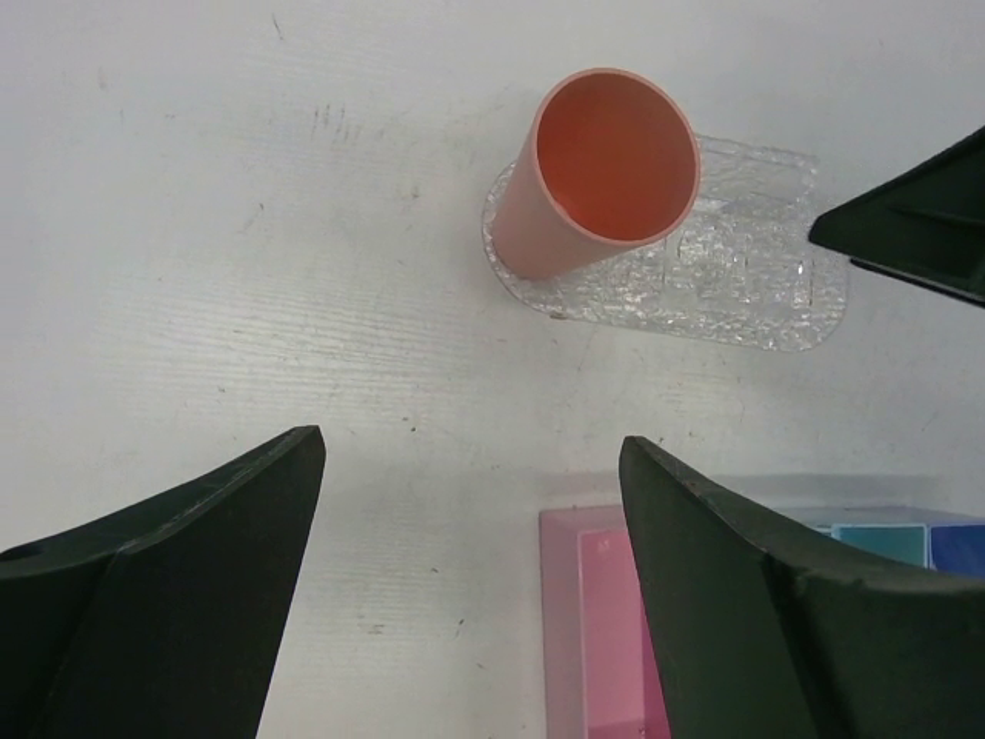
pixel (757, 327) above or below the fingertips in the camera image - above
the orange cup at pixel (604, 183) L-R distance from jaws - 7.1cm to the right
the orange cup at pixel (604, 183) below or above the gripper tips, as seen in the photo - above
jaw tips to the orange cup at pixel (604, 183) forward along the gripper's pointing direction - 24.1cm
